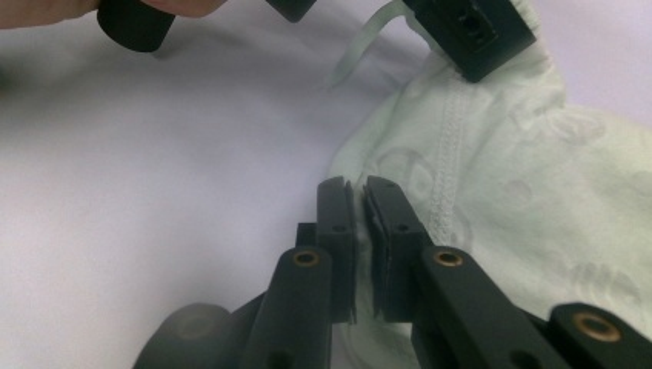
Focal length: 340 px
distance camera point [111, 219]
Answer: 113 mm
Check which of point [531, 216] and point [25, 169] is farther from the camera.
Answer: Point [25, 169]
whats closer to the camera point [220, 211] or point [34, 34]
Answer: Point [220, 211]
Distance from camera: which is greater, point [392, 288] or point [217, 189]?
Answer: Point [217, 189]
